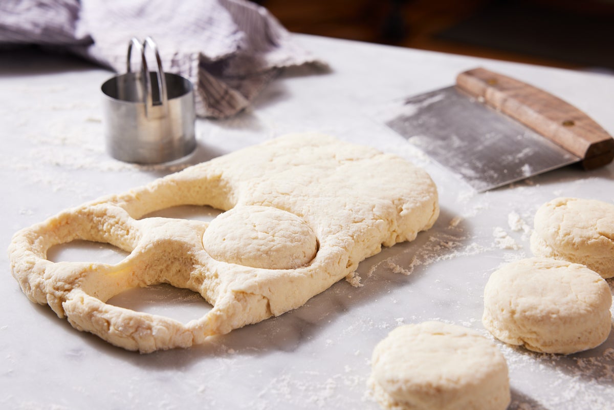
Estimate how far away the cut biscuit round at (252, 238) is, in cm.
51.4
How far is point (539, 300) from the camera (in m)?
0.478
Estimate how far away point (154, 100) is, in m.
0.640
